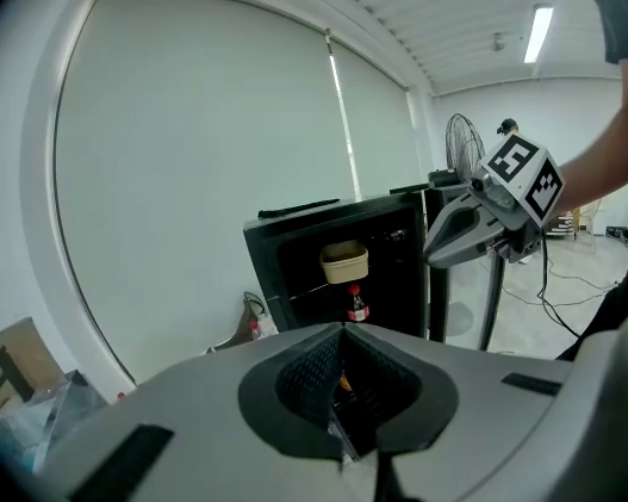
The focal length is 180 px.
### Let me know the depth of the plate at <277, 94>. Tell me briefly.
I can't tell, because I don't see any plate.

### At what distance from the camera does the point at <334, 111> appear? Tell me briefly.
The point at <334, 111> is at a depth of 47.3 in.

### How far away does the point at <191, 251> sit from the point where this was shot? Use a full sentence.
The camera's distance to the point at <191, 251> comes out to 30.9 in.

